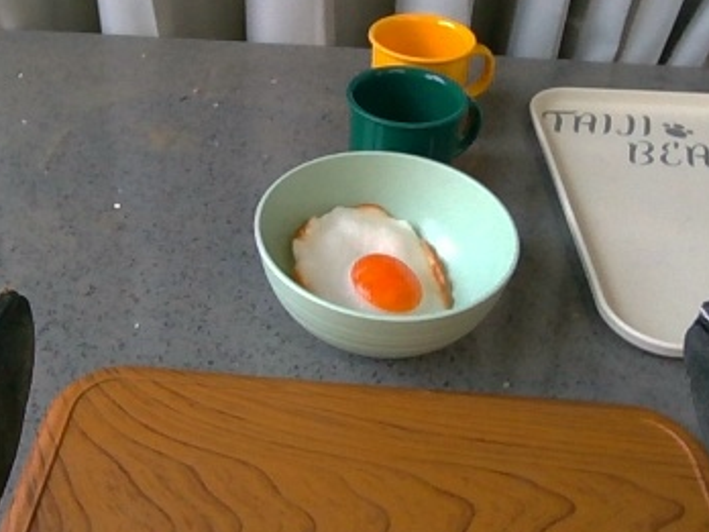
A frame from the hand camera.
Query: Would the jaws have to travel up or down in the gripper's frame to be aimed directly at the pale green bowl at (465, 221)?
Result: Down
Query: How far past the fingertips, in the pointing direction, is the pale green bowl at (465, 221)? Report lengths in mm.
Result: 281 mm
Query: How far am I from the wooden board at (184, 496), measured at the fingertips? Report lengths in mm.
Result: 256 mm
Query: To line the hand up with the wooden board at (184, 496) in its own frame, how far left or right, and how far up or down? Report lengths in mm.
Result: Left 47 mm / down 213 mm
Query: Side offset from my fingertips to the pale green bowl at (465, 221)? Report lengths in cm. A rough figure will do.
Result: Right 9 cm
